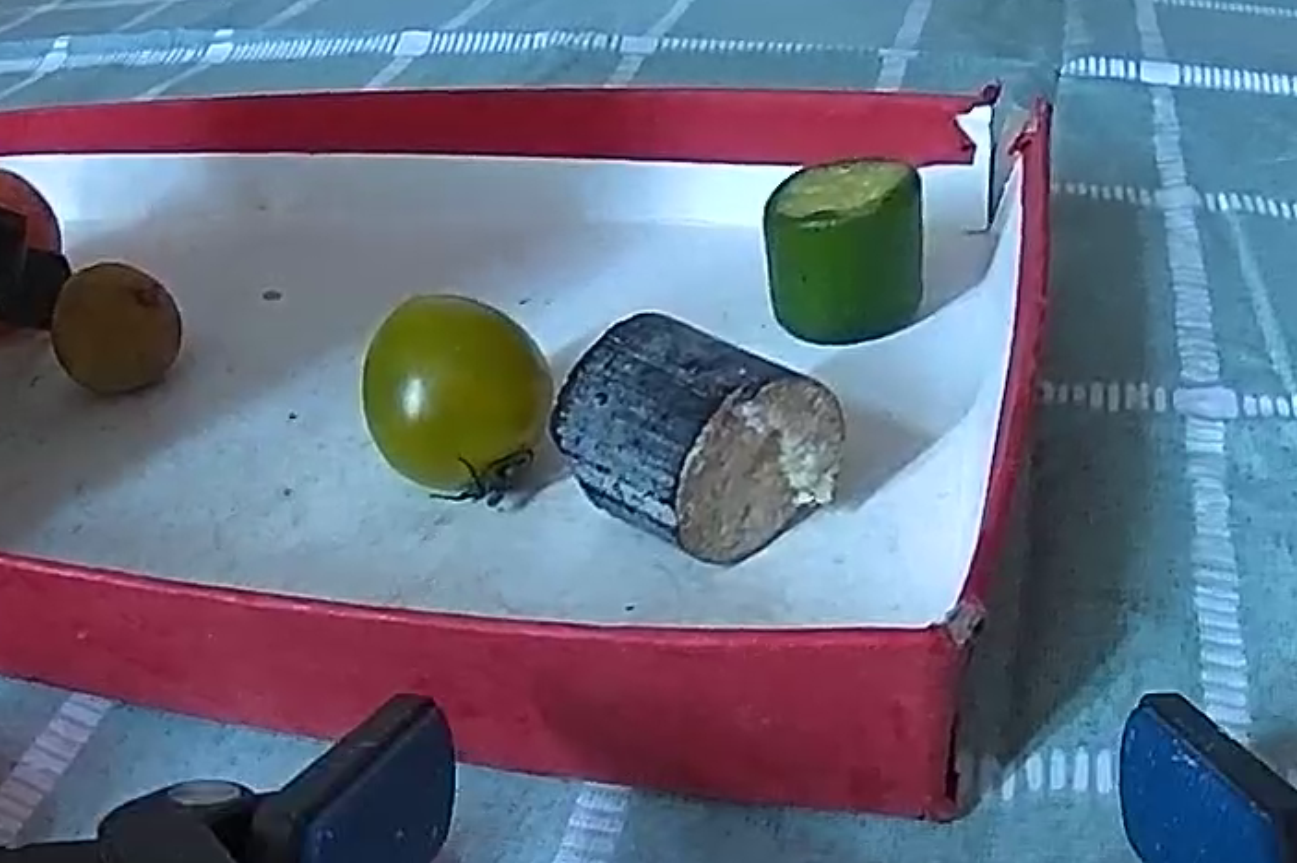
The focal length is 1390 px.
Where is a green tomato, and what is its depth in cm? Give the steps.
Location: (454, 390)
Endpoints: (456, 295), (456, 498)
Size in pixels = 498 - 295 = 203 px
Real size: about 3.6 cm
Depth = focal length * real size / size in pixels = 1390 * 3.6 / 203 = 24.7 cm
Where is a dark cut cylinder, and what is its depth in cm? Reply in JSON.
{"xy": [703, 439], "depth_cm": 21.3}
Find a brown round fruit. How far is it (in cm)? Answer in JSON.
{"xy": [117, 329], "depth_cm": 27.1}
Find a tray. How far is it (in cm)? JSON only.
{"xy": [510, 685], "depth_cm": 17.6}
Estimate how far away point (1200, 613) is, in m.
0.219
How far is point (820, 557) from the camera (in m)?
0.232
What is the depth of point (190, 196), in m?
0.361
